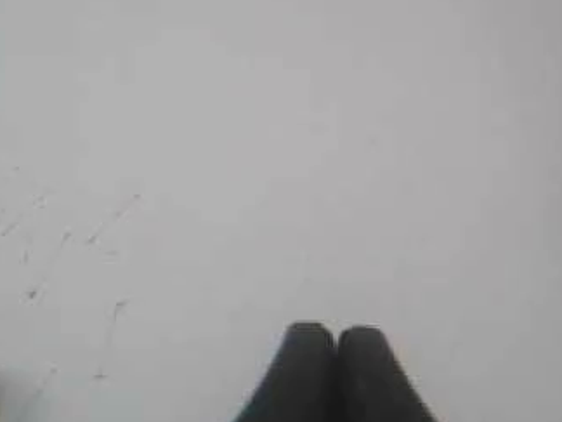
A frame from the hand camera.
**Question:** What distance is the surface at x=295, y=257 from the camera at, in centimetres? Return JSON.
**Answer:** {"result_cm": 38.1}

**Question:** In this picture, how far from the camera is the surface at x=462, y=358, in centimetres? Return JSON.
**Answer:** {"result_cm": 32.9}

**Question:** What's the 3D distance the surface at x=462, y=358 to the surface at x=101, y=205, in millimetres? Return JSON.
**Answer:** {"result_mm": 193}

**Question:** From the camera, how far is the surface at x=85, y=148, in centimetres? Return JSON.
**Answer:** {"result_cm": 46.4}

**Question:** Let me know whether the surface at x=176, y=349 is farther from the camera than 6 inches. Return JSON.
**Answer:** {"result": true}

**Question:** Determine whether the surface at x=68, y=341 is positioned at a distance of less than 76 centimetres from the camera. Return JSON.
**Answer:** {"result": true}

